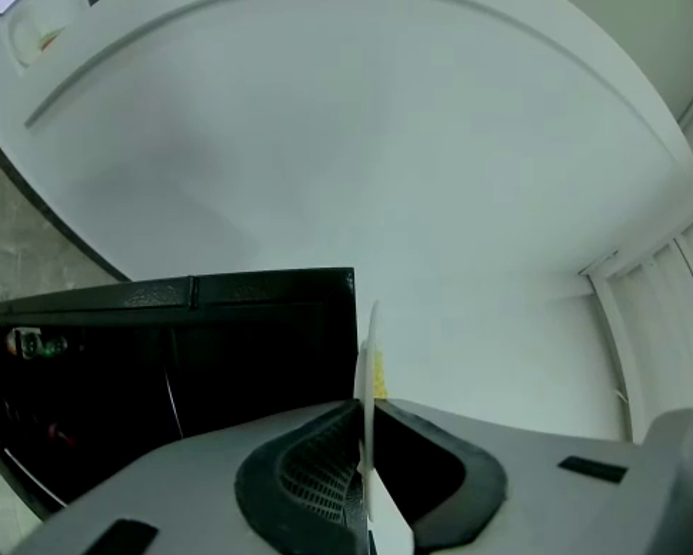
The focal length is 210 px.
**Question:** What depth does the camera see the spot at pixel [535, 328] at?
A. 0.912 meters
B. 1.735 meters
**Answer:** A

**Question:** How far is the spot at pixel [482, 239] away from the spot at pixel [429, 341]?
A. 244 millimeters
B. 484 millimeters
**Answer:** B

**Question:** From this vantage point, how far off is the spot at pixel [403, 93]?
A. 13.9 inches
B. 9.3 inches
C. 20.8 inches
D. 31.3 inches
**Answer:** A

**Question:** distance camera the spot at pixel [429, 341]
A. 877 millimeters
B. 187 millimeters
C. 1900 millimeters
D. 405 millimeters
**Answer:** A

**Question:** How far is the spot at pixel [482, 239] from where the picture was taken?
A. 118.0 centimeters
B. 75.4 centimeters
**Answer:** B

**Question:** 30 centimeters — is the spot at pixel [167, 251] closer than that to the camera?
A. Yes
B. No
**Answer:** B

